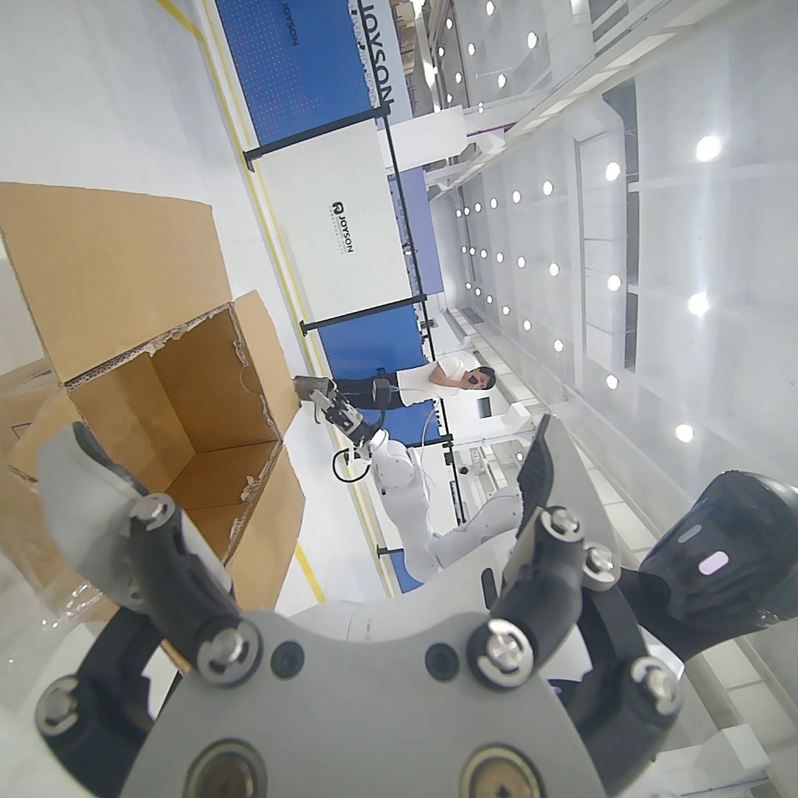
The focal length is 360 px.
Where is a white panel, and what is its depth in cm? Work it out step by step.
Pixel: (352, 233)
Opposite edges: (283, 241), (392, 207)
Apparent size = √((392 - 283)² + (241 - 207)²) = 114 px
Real size ≈ 92.4 cm
Depth = focal length · real size / apparent size = 360 · 92.4 / 114 = 291.8 cm
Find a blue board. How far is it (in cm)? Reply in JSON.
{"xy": [296, 67], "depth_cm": 240.2}
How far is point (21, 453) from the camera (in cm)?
23.4
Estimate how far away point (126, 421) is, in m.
0.460
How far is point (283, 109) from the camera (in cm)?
252.5
